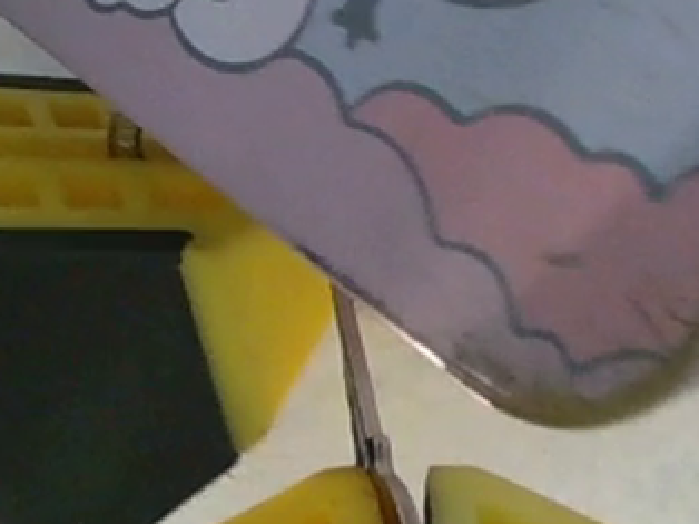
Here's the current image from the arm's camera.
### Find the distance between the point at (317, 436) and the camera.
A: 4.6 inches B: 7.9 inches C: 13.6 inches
B

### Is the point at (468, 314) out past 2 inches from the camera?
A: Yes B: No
A

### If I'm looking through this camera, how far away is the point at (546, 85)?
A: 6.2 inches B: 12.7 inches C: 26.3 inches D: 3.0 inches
D

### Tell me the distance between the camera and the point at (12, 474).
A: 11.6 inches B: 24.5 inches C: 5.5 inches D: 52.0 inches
C

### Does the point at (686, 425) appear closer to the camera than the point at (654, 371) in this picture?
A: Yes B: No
B

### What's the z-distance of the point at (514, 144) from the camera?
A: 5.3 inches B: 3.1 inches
B

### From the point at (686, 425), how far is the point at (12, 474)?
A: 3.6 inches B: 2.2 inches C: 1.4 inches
A

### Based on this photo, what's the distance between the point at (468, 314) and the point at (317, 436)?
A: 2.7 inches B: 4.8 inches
B

